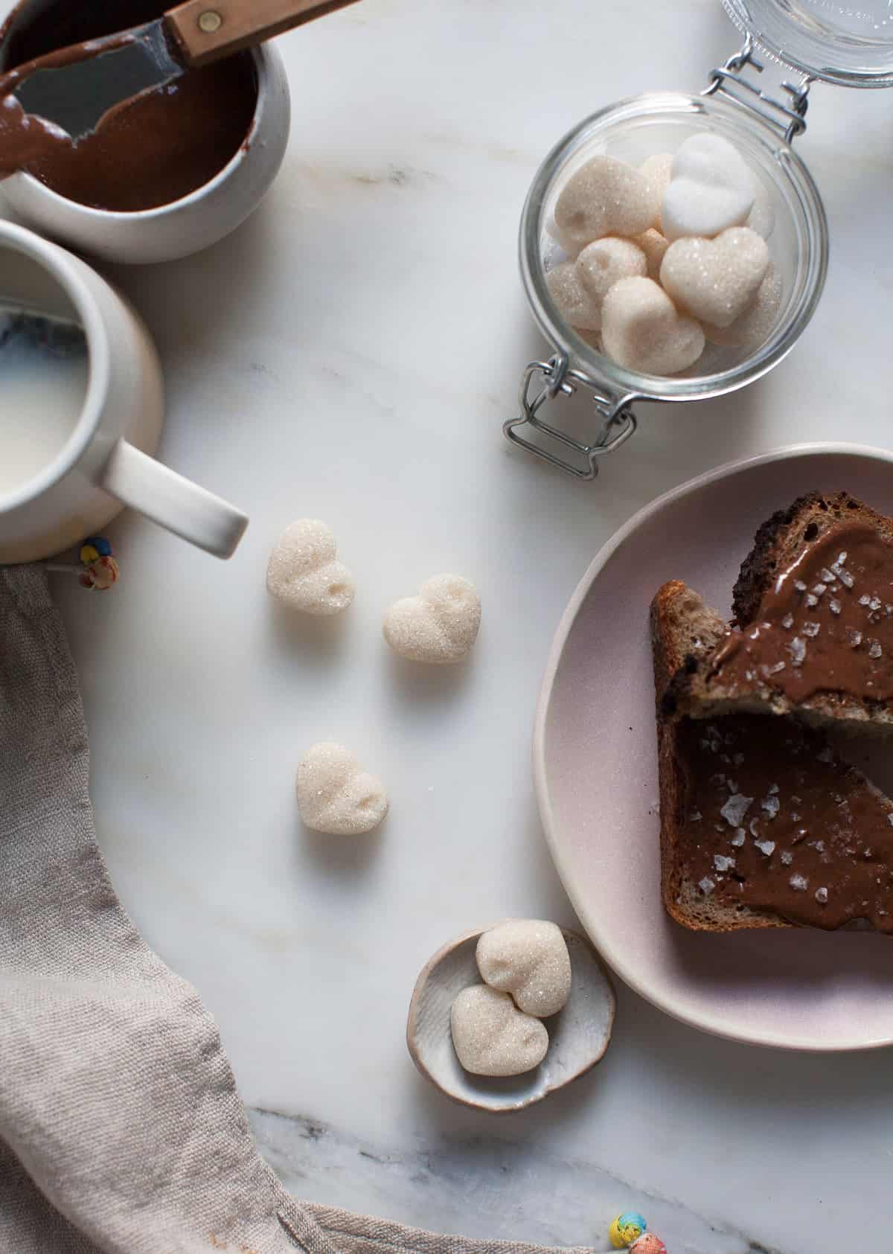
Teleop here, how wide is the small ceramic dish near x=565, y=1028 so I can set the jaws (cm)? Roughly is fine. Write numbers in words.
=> six centimetres
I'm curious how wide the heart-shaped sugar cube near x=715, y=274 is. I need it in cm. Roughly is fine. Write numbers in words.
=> three centimetres
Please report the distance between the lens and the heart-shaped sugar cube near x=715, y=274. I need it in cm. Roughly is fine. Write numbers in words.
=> forty-two centimetres
